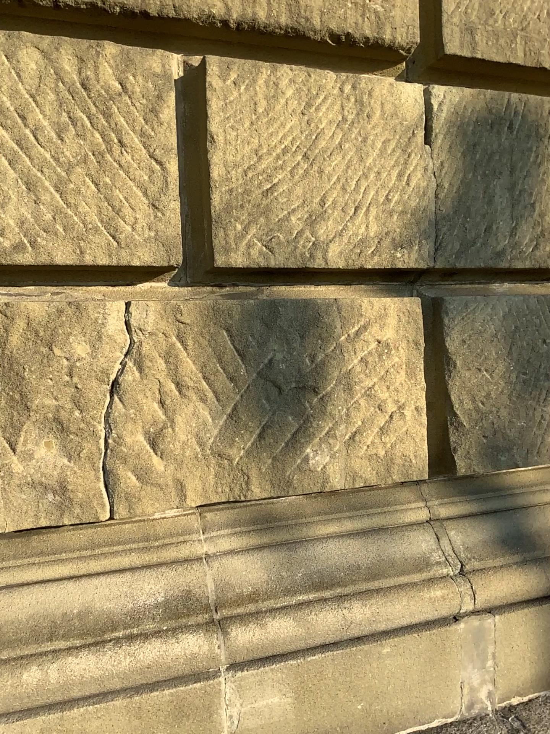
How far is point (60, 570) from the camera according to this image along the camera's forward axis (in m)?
1.25

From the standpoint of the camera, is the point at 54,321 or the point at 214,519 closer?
the point at 54,321

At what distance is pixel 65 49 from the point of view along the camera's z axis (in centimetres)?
119

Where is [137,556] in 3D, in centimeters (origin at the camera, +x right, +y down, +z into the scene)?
(-29, 42, 130)

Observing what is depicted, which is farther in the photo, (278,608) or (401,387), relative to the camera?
(401,387)

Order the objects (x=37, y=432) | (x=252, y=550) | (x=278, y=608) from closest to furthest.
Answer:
(x=37, y=432)
(x=278, y=608)
(x=252, y=550)

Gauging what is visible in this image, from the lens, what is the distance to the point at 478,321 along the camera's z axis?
1.53 metres

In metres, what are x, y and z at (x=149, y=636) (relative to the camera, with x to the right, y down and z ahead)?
(-0.25, 0.54, 1.20)

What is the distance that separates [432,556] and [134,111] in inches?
47.1

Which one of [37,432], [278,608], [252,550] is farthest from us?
[252,550]

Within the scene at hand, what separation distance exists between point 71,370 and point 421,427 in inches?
32.0

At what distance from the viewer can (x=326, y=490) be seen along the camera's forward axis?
1409mm

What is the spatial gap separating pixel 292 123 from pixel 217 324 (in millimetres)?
480

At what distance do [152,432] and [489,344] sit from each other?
0.87 metres

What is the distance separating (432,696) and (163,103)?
142cm

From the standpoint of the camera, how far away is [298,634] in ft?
4.16

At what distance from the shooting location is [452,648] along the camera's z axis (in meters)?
1.39

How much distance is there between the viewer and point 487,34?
4.98 ft

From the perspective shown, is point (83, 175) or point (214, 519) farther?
point (214, 519)

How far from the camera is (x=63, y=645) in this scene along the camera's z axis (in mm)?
1155

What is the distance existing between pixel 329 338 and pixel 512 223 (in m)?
0.59

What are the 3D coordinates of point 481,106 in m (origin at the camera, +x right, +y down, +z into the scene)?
(0.51, -0.63, 1.51)

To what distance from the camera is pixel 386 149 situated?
4.69ft
